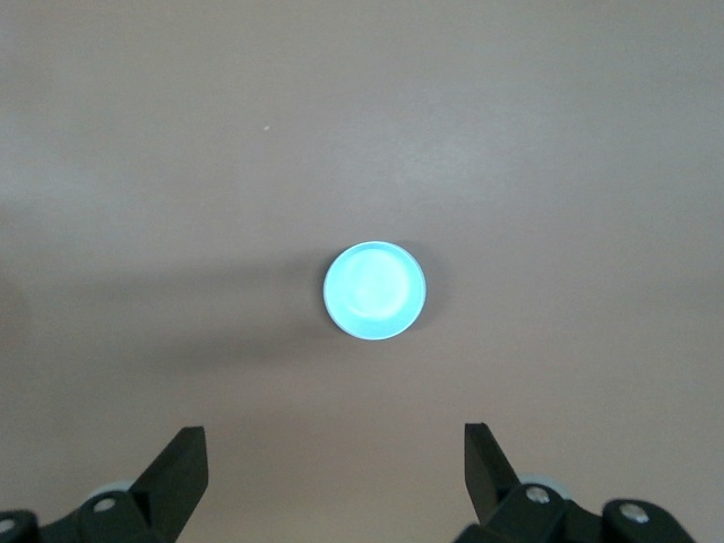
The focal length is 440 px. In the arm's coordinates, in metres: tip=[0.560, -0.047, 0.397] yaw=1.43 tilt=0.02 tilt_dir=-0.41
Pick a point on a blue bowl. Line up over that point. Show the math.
Blue bowl: pixel (376, 279)
Where the gripper would land: (355, 277)
Offset right in the picture ≈ 0.027 m
Offset up in the picture ≈ -0.003 m
Picture right, in the arm's axes = (cos(yaw), sin(yaw)) = (cos(1.43), sin(1.43)) = (0.140, 0.990)
Picture up, in the arm's axes = (-sin(yaw), cos(yaw)) = (-0.990, 0.140)
Move = offset right * picture right + offset up * picture up = 0.027 * (0.140, 0.990) + (-0.003) * (-0.990, 0.140) = (0.007, 0.026) m
Target = tip + move = (0.560, -0.047) + (0.007, 0.026) = (0.567, -0.021) m
Length of the move = sqrt(0.007^2 + 0.026^2) = 0.027 m
Lined up already (within 0.02 m)? 0.027 >= 0.02, so no
